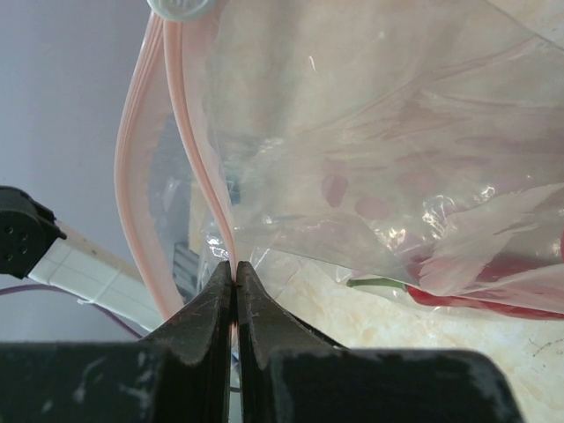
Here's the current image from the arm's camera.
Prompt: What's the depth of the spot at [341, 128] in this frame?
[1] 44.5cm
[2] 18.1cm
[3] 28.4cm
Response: [1] 44.5cm

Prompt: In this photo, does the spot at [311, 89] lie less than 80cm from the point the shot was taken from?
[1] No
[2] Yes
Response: [2] Yes

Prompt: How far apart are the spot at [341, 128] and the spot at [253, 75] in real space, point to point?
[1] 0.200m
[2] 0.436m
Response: [1] 0.200m

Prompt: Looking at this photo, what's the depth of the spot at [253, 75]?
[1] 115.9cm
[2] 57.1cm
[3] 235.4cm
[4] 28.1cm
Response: [2] 57.1cm

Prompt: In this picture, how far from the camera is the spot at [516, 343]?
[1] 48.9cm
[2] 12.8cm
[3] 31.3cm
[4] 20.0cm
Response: [3] 31.3cm

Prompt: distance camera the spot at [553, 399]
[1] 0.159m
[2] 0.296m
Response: [2] 0.296m

